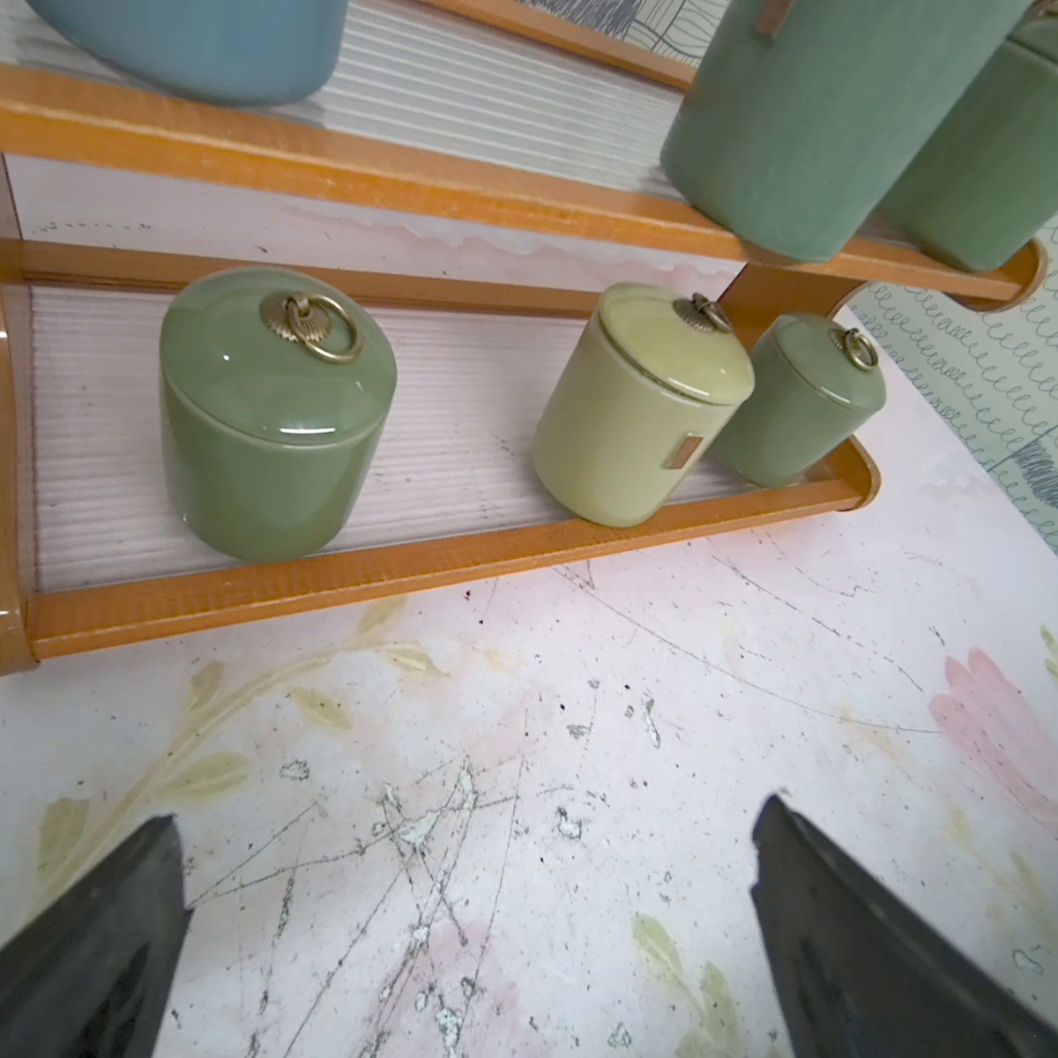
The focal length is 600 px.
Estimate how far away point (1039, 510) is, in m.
0.60
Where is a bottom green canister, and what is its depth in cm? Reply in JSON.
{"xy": [816, 394], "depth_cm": 32.5}
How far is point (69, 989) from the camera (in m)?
0.07
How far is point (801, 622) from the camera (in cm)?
36.0
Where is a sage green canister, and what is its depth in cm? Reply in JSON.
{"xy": [276, 354], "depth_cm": 17.9}
